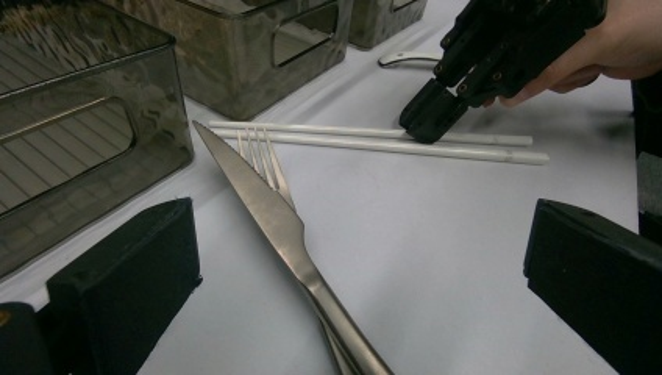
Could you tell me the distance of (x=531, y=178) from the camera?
24.4 centimetres

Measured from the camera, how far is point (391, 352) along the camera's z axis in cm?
15.2

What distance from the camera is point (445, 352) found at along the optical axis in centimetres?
15.4

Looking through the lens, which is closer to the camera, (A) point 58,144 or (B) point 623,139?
(A) point 58,144

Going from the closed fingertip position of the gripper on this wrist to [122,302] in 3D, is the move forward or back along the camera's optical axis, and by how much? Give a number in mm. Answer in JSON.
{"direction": "back", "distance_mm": 53}

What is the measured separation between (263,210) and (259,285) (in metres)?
0.038

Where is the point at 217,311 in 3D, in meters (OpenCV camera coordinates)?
(-0.052, 0.057, 0.155)

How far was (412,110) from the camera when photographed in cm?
24.9

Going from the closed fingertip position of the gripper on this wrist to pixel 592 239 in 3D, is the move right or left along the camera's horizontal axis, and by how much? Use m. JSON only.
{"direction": "right", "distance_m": 0.044}

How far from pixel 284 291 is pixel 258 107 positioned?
14.3 centimetres

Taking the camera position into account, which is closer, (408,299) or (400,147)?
(408,299)

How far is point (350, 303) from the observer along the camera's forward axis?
16.5 centimetres

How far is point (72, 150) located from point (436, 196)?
0.756ft

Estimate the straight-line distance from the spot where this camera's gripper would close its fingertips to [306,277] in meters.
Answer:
0.059

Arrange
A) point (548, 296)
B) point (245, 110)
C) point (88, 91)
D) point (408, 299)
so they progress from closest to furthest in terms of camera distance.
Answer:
point (548, 296)
point (88, 91)
point (408, 299)
point (245, 110)

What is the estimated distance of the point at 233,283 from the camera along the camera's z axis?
165 millimetres

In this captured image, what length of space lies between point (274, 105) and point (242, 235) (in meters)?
0.122

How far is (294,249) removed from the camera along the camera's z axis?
16.6 cm

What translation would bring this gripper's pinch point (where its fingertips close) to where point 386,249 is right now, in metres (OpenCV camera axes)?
(0.021, 0.027, 0.076)

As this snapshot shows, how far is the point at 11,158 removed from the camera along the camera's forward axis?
0.199 m

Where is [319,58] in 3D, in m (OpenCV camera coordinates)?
(-0.010, -0.111, 0.291)

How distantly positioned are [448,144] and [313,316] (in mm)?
170

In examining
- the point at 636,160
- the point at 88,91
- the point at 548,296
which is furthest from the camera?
the point at 636,160

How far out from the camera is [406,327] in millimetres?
160

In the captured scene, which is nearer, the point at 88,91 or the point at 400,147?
the point at 88,91

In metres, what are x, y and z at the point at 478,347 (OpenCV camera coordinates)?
(0.069, 0.075, 0.158)

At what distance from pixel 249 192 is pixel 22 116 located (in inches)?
3.77
